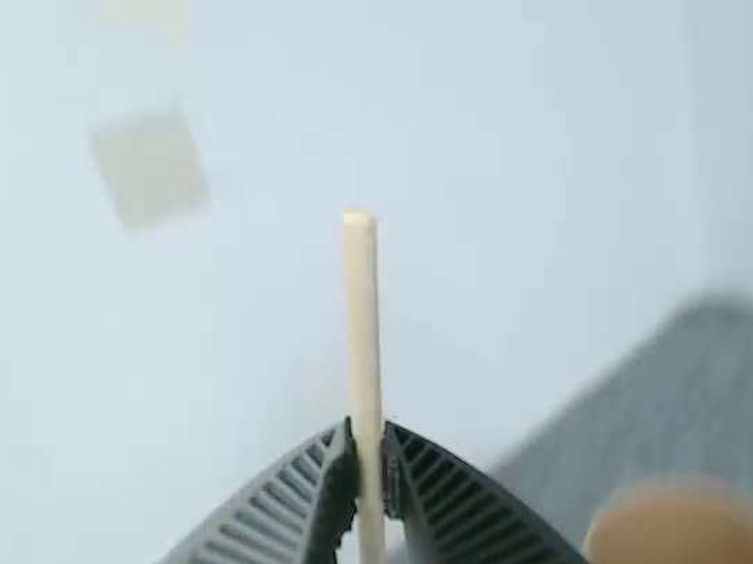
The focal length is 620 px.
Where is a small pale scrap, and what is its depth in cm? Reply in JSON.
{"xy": [147, 155], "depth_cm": 37.1}
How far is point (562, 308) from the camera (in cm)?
62.8
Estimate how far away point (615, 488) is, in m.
0.551
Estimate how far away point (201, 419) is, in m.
0.435
